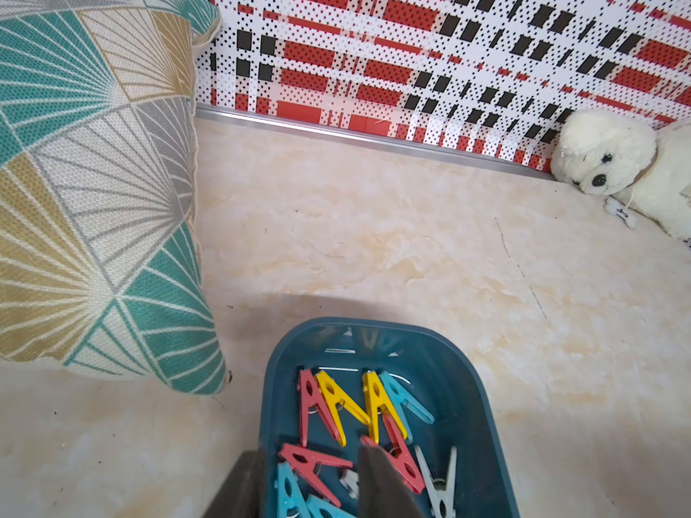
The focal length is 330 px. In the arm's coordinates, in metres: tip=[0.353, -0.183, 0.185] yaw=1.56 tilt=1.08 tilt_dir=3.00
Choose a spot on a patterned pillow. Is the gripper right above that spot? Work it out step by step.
Patterned pillow: at (16, 145)
Spot straight below the gripper: (252, 498)
Gap right in the image ≈ -0.137 m
Gap up in the image ≈ 0.126 m
Image right, in the arm's axes = (cos(yaw), sin(yaw)) = (cos(1.56), sin(1.56)) = (0.011, 1.000)
Image up, in the arm's axes = (-sin(yaw), cos(yaw)) = (-1.000, 0.011)
Move = gap right * image right + gap up * image up = -0.137 * (0.011, 1.000) + 0.126 * (-1.000, 0.011) = (-0.128, -0.136) m
Goal = tip + move = (0.353, -0.183) + (-0.128, -0.136) = (0.225, -0.319) m
Length of the move = sqrt((-0.128)^2 + (-0.136)^2) = 0.187 m
Lined up (within 0.02 m)? 0.187 >= 0.02, so no
